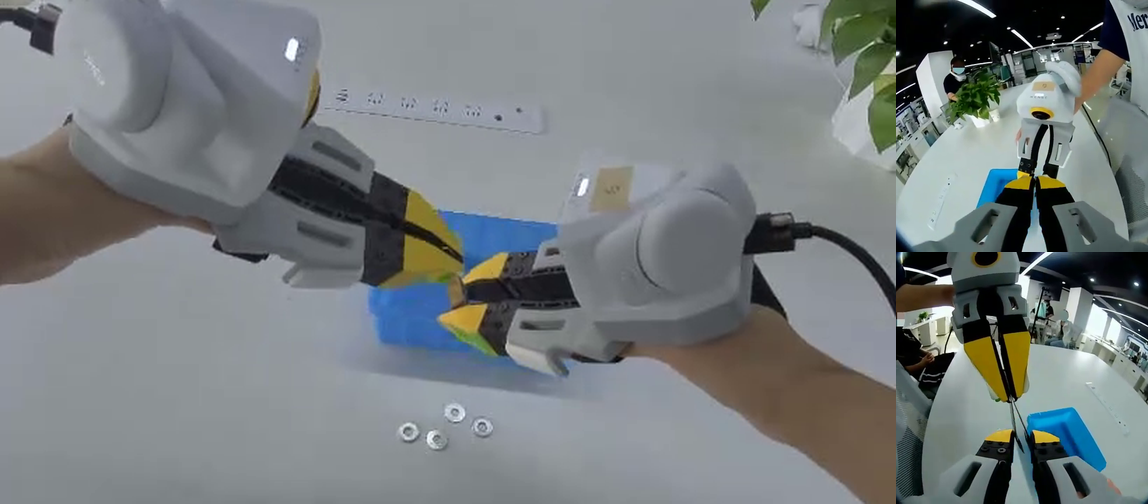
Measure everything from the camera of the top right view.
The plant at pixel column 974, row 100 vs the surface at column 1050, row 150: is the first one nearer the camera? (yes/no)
No

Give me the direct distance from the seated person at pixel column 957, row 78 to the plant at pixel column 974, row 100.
~1.040 m

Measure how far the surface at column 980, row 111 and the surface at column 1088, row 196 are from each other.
~0.623 m

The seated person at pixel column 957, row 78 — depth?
~1.199 m

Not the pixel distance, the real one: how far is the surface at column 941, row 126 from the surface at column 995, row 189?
~3.032 m

